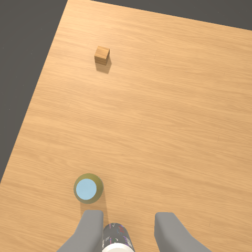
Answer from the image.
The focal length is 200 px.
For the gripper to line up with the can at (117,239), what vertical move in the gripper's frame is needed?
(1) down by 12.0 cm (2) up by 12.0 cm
(1)

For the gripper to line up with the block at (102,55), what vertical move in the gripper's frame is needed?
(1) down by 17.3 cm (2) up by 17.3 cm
(2)

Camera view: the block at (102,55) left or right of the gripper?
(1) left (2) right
(1)

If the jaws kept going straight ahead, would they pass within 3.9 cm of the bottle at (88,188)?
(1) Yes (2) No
(2)

